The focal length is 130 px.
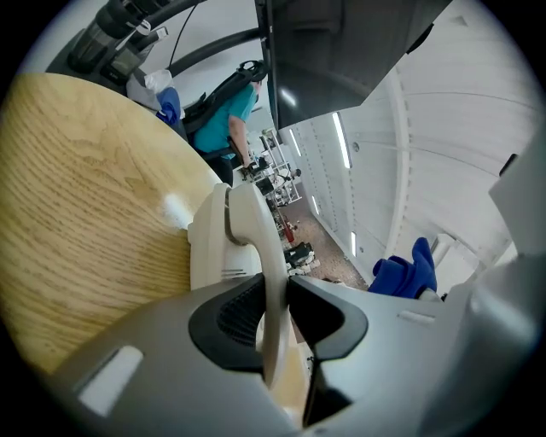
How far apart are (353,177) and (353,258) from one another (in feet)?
9.677

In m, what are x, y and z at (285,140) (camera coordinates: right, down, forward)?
(0.410, -2.871, 4.569)

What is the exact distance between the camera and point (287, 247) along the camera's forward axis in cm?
455.7

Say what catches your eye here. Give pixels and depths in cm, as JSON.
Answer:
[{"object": "handset", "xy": [272, 265], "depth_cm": 9.5}]

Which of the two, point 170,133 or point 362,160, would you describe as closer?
point 170,133

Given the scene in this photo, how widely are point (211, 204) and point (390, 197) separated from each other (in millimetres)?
3128

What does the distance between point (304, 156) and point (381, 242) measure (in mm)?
3840

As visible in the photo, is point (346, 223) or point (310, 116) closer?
point (310, 116)

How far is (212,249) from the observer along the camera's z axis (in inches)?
4.06

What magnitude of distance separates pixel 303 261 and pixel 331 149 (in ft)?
11.150

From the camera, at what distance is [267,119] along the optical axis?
2.526m

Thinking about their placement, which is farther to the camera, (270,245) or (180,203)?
(180,203)

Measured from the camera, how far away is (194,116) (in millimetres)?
673

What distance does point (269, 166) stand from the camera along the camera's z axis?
3.959 metres

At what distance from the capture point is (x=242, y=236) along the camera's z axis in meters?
0.106

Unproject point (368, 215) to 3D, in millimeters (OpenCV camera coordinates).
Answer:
(2512, 26, 2991)

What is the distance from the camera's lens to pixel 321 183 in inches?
184.65

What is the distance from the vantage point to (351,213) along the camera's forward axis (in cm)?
374.2
